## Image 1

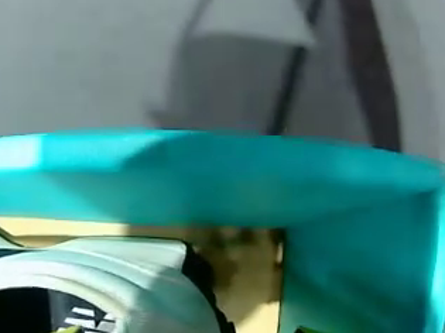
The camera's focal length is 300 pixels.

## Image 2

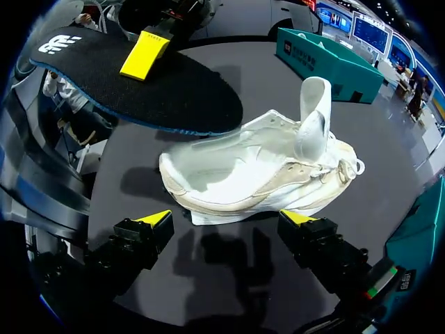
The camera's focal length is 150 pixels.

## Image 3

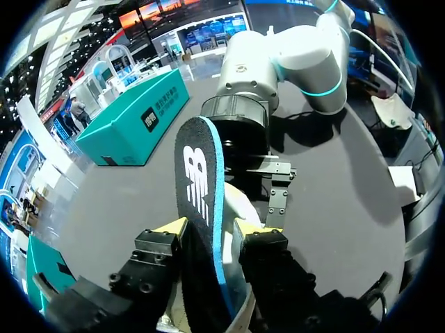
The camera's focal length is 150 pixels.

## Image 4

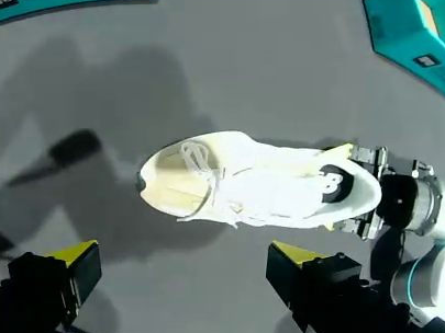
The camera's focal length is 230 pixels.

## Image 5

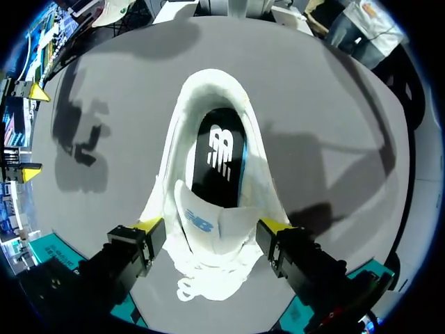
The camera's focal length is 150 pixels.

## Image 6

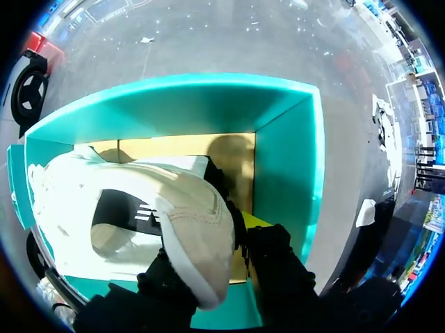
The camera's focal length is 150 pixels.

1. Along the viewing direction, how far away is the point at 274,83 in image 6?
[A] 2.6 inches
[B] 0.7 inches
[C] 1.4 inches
A
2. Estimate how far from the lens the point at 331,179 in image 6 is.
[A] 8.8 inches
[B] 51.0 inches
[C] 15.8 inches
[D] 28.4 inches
A
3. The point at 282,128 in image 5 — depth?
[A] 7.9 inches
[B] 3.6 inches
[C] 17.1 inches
A
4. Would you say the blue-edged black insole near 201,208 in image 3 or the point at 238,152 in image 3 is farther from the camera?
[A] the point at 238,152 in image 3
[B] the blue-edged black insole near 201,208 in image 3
A
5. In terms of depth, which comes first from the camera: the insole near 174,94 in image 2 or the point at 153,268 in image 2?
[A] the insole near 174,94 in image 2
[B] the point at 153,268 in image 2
A
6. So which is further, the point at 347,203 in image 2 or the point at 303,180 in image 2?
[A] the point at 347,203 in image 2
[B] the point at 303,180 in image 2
A
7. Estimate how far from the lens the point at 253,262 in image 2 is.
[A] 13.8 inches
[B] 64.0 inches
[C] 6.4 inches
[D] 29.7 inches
C
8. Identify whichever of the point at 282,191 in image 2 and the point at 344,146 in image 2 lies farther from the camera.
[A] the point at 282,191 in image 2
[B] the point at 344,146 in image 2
B
